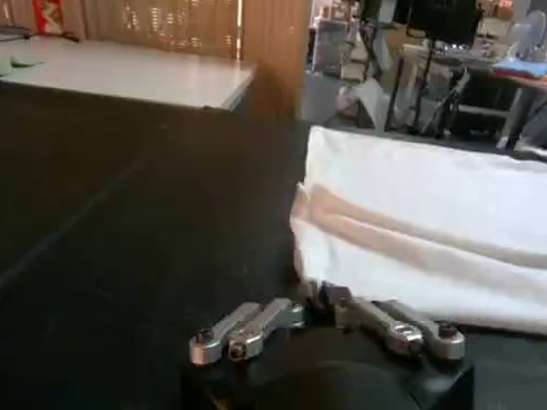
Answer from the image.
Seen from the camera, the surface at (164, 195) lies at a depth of 33.5 centimeters.
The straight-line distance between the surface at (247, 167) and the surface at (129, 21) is 104.1 centimeters.
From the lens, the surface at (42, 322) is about 20.3 centimeters away.
